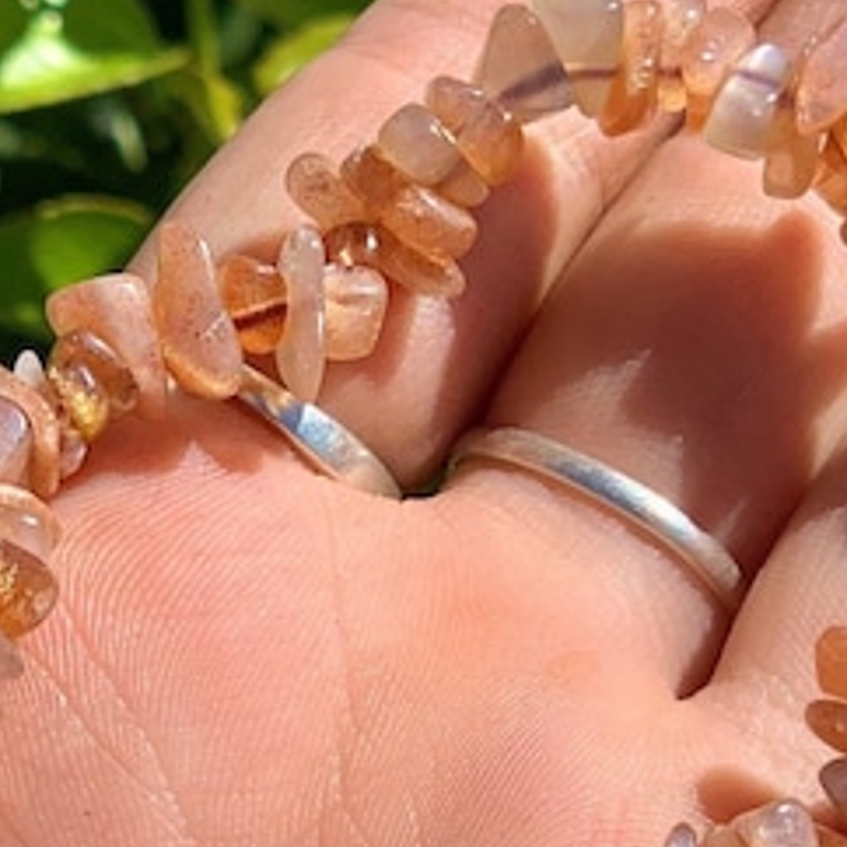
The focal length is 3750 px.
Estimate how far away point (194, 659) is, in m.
0.240
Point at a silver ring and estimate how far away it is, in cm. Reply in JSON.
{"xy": [614, 502], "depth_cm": 25.1}
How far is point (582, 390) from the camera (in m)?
0.256
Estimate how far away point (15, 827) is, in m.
0.238
